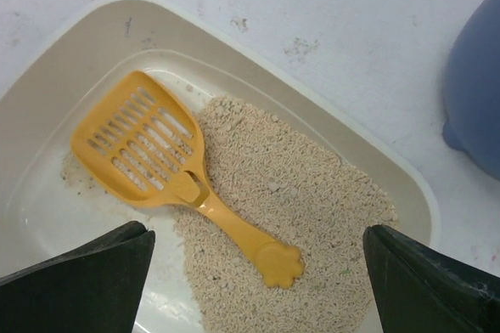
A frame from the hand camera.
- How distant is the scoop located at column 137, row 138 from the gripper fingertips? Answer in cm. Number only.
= 25.2
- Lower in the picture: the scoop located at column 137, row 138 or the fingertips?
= the fingertips
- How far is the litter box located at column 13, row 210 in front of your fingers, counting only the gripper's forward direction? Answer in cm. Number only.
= 12.2
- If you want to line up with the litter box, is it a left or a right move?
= left
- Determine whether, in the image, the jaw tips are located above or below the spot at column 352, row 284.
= above
